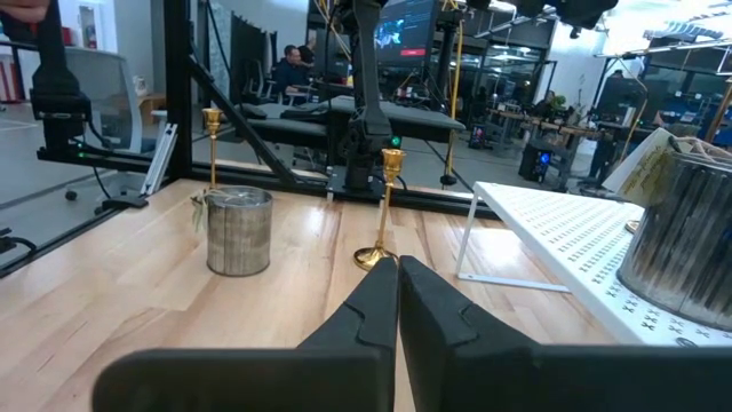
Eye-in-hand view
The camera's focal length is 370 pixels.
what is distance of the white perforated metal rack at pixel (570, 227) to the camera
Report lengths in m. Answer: Approx. 0.360 m.
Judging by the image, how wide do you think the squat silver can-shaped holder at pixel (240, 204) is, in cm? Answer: Approx. 7.0 cm.
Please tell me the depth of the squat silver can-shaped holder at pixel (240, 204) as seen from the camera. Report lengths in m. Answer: Approx. 0.426 m.
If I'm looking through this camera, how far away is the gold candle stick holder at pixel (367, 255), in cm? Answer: Approx. 53.1 cm.
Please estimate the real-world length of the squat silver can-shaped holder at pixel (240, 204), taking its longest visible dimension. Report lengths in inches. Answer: Approx. 4.2 in.
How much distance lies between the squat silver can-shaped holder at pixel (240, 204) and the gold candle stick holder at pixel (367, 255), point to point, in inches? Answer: Approx. 7.6 in.
